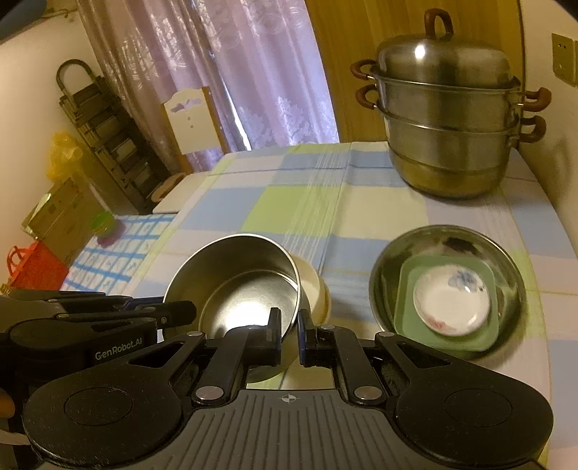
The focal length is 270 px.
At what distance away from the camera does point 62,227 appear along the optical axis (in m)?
1.182

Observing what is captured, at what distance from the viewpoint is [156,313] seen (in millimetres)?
164

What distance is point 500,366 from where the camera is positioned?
22.0 cm

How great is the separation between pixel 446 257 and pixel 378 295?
0.413 ft

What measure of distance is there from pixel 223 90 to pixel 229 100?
82mm

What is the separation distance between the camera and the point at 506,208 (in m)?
0.373

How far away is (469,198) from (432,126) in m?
0.160

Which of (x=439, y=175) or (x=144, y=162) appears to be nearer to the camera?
(x=439, y=175)

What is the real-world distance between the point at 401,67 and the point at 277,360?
17.32 inches

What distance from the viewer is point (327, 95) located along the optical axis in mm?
1371

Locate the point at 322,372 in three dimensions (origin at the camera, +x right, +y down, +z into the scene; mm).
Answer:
(43, 149, 297)

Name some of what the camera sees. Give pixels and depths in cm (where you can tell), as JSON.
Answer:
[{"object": "cream bowls", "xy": [313, 289]}, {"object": "green square dish", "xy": [408, 307], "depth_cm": 31.8}, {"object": "small white flowered saucer", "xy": [451, 303], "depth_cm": 29.6}, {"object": "steel plate", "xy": [382, 274], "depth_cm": 33.8}]

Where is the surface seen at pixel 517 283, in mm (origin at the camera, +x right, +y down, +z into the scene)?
(294, 45, 247)

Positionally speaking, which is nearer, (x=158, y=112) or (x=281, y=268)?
(x=281, y=268)

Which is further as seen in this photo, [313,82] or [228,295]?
[313,82]

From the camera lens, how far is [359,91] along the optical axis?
1.591ft

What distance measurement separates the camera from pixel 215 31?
1.172 meters

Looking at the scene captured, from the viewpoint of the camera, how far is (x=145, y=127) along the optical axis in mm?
1898
